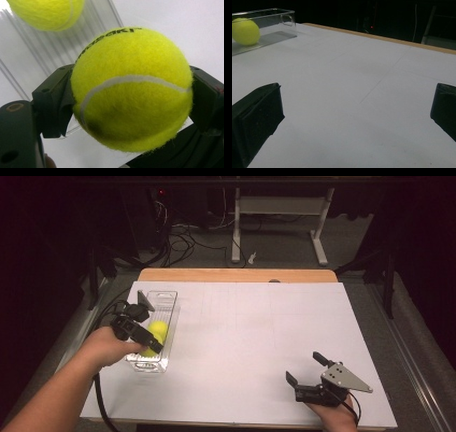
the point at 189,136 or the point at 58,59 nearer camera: the point at 58,59
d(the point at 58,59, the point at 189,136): 27.2 centimeters
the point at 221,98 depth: 7.0 centimeters
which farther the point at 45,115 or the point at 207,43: the point at 207,43
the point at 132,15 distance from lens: 19.4 centimeters
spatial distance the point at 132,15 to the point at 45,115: 16.8 centimeters
